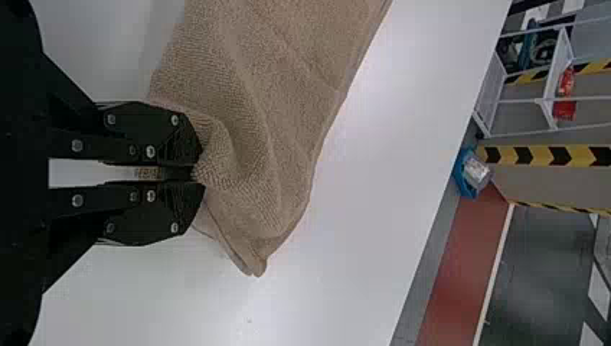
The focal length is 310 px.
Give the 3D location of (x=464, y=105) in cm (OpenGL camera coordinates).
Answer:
(24.1, 10.3, -48.6)

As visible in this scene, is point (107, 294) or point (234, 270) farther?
point (234, 270)

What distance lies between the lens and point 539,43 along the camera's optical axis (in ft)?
7.52

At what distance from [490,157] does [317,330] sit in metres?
2.26

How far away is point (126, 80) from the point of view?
0.21 meters

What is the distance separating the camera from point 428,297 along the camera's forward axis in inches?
77.78

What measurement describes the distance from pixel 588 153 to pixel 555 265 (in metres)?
2.72

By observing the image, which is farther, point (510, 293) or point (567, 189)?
point (510, 293)

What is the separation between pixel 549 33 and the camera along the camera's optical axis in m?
2.28

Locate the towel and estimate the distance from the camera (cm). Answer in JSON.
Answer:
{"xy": [252, 92], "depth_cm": 24.7}

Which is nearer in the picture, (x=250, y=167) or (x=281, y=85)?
(x=250, y=167)

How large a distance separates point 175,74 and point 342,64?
6.58 inches

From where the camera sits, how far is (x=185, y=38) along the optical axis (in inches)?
8.52

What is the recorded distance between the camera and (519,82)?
226.2cm

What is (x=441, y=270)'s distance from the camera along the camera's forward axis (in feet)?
6.73

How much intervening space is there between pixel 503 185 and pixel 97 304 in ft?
9.12

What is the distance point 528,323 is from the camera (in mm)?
3232

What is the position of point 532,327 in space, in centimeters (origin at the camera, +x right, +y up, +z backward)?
(238.9, -168.1, -333.0)
